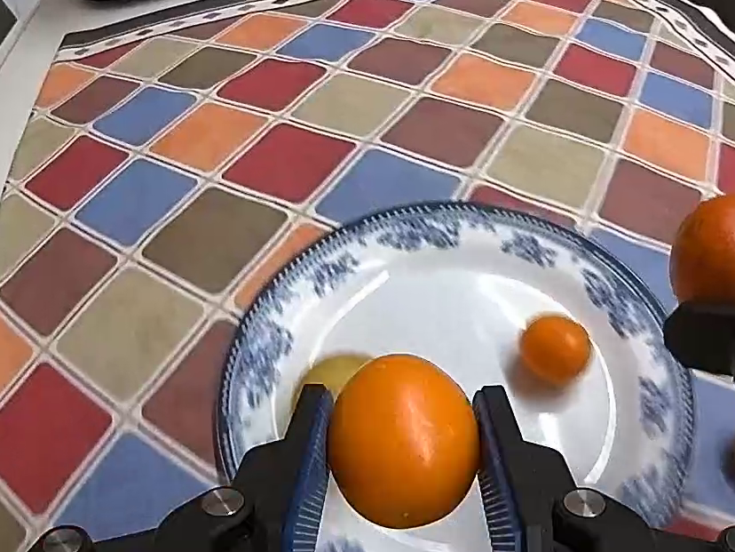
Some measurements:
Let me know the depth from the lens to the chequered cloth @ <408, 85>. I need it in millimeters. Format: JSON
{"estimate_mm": 411}

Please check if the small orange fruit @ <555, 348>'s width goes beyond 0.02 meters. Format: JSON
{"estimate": true}

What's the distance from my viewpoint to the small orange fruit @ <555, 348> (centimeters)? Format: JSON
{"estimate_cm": 23.2}

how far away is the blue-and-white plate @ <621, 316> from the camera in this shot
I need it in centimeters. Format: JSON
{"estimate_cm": 26.0}

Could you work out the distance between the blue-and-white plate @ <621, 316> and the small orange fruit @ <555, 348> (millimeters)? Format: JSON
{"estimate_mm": 53}

